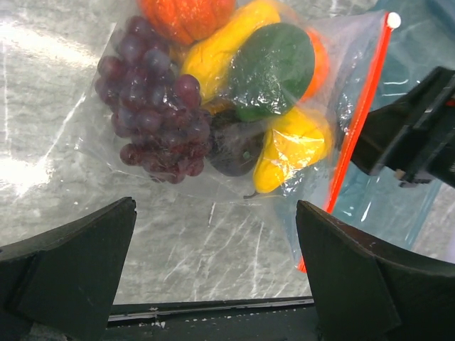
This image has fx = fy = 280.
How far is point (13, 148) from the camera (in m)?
0.24
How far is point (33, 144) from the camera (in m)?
0.25
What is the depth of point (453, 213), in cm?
59.8
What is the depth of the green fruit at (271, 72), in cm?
21.3
